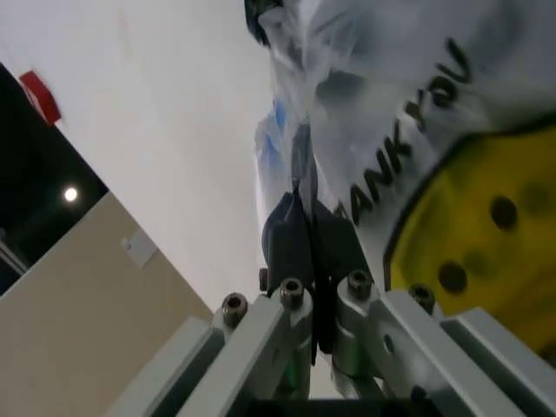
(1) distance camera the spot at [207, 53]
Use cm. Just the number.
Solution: 35
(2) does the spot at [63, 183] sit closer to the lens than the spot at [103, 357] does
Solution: No.
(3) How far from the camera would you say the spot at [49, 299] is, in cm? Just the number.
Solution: 189
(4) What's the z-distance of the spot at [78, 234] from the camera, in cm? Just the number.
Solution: 205
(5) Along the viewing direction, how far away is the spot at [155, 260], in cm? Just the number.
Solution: 211
